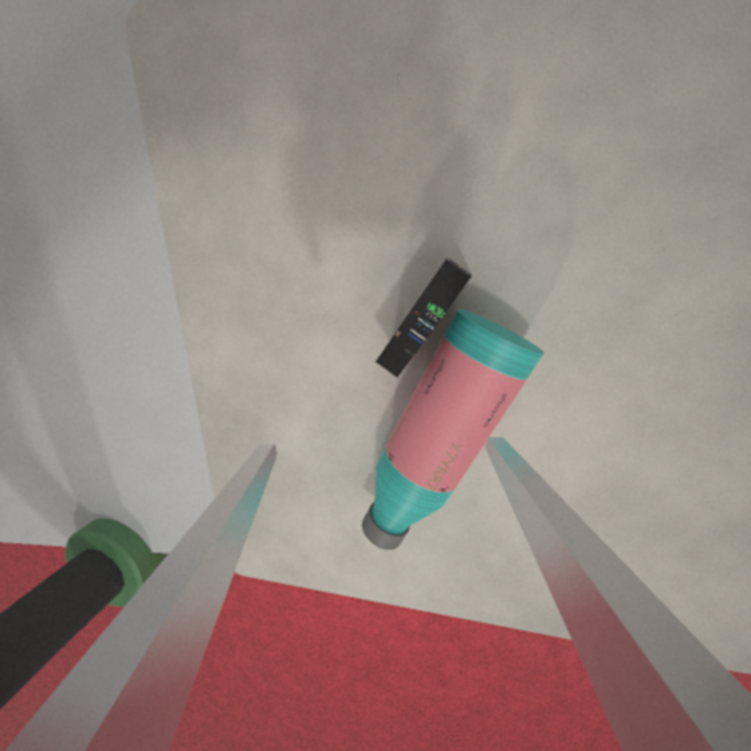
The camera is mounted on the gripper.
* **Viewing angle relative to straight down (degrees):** 22
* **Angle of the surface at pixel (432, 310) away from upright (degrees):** 90
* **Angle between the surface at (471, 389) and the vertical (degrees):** 87
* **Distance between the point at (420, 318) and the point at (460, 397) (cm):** 4.4
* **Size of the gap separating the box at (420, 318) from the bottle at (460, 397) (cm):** 0.5
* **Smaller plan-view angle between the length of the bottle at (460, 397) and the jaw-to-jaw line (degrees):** 64
